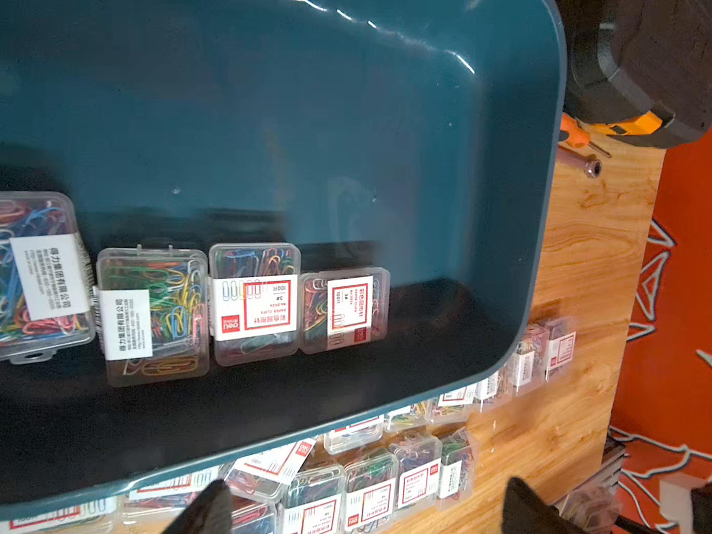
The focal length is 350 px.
Gripper shoves the screwdriver at (575, 136) sideways, camera view: which way does it go, right or left?
Options: right | left
right
Which way, right or left, should you tell someone standing behind the camera and facing the same way to turn so the black case at (651, 52) is straight ahead?
Options: left | right
right
